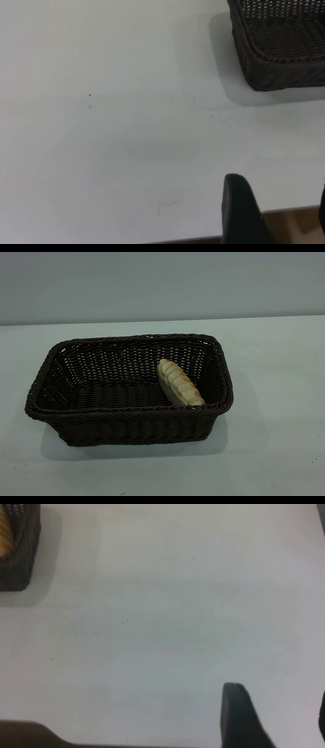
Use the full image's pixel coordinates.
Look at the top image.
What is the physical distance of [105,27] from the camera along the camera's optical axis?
563mm

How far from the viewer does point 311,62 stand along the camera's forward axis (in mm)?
408

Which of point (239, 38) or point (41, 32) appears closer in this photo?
point (239, 38)

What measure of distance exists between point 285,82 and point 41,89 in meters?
0.381

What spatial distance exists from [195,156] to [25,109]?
10.66 inches

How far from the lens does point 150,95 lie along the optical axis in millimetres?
499

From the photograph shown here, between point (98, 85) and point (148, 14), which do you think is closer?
point (98, 85)

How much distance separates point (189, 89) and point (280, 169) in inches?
7.29

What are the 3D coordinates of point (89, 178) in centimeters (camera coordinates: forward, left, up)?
(43.6, 10.7, -7.3)

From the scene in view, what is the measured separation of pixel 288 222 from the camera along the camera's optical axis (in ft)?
1.384

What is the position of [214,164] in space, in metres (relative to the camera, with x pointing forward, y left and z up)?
(0.447, -0.070, -0.056)

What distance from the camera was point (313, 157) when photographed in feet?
1.491

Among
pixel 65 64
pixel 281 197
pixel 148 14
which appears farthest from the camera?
pixel 148 14

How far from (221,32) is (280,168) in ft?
0.869

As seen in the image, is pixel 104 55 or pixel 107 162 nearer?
pixel 107 162

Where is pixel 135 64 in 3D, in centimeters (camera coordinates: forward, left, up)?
(52.7, 5.2, 10.5)

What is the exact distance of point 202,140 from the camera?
46.4 centimetres

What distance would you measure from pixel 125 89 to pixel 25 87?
0.160m

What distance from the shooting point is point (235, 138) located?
0.466 metres

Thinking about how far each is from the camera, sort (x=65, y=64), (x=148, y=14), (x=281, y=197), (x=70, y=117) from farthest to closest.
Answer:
(x=148, y=14), (x=65, y=64), (x=70, y=117), (x=281, y=197)

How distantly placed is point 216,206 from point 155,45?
0.477 m

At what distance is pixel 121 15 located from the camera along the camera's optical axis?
1.895 feet

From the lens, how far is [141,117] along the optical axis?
0.480 meters
